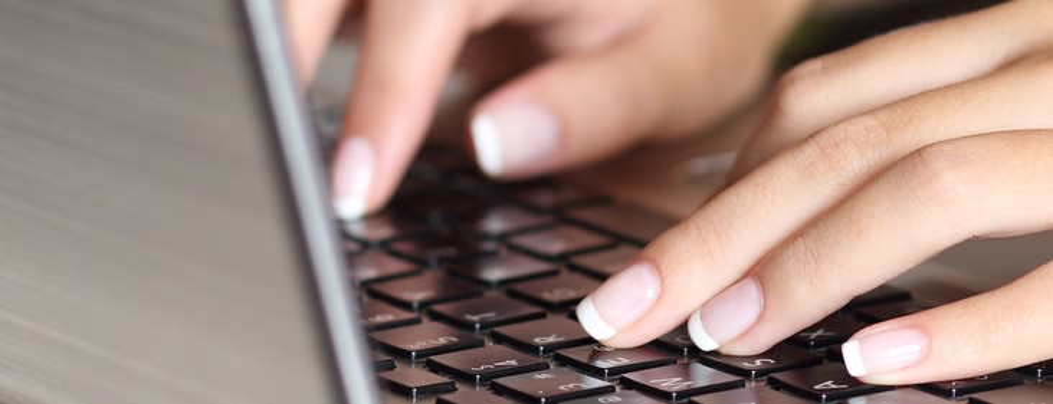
1. How far back from the lens is the keyboard key near x=485, y=364?
~12.2 inches.
2. What's the physical length of the keyboard key near x=485, y=364?
~0.7 inches.
